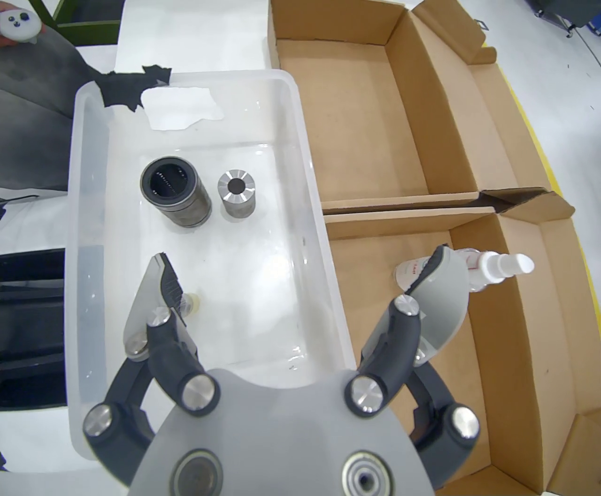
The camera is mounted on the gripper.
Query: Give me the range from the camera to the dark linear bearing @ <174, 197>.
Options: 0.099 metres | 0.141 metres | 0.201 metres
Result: 0.201 metres
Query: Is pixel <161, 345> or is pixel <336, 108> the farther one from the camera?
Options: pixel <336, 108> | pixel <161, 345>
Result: pixel <336, 108>
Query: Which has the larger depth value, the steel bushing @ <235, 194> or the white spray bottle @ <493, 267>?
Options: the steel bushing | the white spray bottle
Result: the steel bushing
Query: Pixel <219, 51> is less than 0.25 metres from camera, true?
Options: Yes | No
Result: No
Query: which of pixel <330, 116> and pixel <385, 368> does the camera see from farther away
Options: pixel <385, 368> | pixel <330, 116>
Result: pixel <330, 116>
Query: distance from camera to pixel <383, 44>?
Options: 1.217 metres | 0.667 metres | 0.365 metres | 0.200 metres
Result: 0.365 metres
